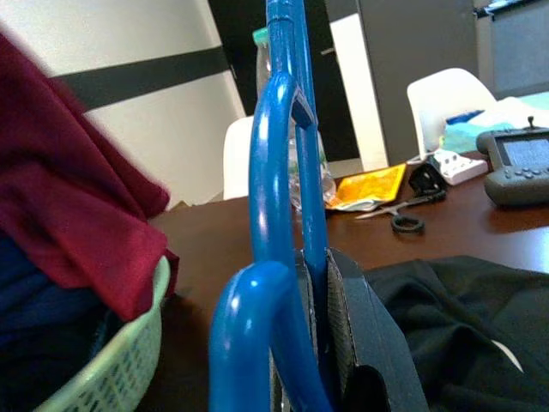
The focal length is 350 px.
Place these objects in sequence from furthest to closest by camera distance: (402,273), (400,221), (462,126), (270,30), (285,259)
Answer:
(462,126) → (400,221) → (402,273) → (270,30) → (285,259)

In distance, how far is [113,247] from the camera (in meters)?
0.236

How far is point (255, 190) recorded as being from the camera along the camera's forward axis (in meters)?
0.066

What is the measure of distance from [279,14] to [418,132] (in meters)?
1.157

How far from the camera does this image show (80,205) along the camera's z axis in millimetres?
235

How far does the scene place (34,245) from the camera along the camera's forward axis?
0.218 meters

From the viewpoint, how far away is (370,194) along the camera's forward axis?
0.561 metres

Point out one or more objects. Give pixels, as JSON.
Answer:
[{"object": "hanger", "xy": [283, 172]}]

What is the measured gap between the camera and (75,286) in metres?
0.225

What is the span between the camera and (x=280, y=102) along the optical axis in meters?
0.076

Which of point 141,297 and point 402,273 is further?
point 402,273

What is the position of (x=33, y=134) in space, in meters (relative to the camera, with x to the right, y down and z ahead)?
(-0.154, -0.043, 0.220)

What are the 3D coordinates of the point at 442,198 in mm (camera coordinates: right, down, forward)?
(241, -4, 499)

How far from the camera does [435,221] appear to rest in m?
0.449

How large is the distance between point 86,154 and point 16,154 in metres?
0.039

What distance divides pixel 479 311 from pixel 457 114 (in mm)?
1135

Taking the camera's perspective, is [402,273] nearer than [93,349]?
No

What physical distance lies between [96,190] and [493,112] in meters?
1.251
